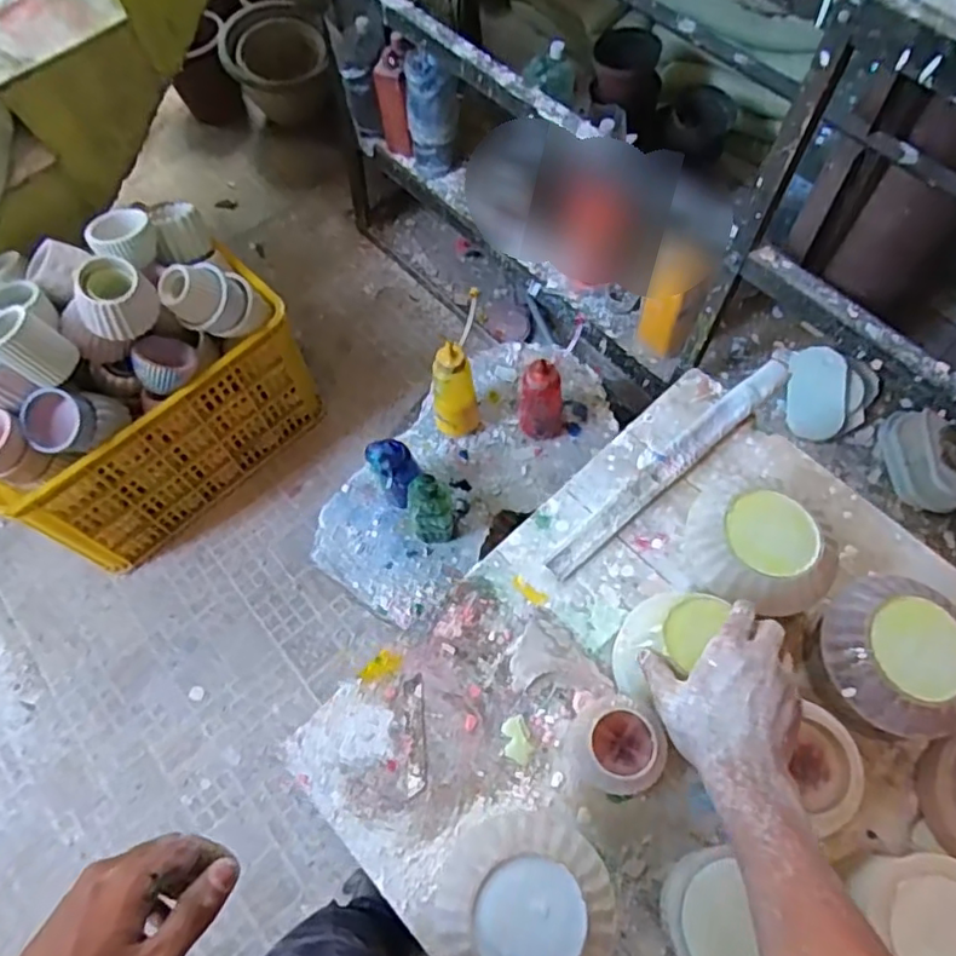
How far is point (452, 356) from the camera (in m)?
1.030
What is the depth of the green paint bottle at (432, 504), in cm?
102.0
